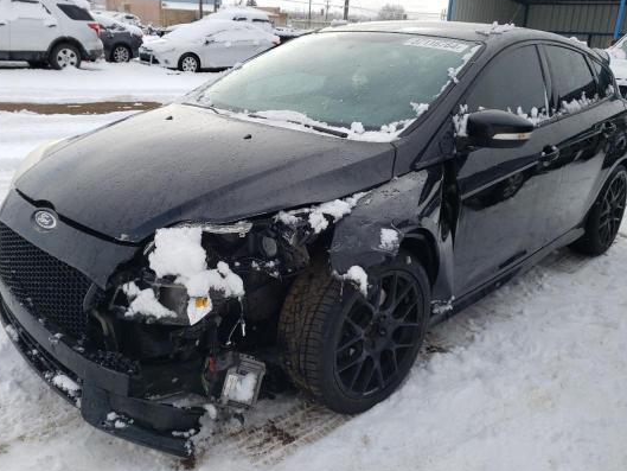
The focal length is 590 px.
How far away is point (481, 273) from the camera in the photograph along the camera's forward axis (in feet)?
10.7

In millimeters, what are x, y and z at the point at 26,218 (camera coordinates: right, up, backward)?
(-1184, 68, -2413)

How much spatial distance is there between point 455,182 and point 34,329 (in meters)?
1.98

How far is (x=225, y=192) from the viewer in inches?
88.7

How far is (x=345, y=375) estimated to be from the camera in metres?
2.56

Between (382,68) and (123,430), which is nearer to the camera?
(123,430)

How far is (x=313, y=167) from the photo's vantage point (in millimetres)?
2464

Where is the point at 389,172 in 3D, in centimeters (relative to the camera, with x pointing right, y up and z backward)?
(34, 28, -261)

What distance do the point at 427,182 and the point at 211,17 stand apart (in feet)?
54.0

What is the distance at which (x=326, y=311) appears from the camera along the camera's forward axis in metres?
2.34

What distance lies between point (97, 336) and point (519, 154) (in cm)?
239

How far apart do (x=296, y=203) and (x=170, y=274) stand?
0.57m

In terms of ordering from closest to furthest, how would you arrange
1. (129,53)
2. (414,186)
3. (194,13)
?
(414,186) < (129,53) < (194,13)

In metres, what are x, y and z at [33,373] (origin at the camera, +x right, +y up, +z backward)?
(-1.23, -0.61, -2.59)

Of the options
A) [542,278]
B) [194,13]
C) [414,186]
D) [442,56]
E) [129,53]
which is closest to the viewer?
[414,186]

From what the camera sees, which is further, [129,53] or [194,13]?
[194,13]

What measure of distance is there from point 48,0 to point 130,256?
1313cm

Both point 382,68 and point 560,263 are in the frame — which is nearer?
point 382,68

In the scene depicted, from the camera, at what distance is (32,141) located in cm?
688

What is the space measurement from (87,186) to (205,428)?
113 centimetres

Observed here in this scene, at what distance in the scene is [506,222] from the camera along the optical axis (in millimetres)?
3321

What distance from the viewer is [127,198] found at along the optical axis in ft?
7.39

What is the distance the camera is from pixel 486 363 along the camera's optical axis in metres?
3.15
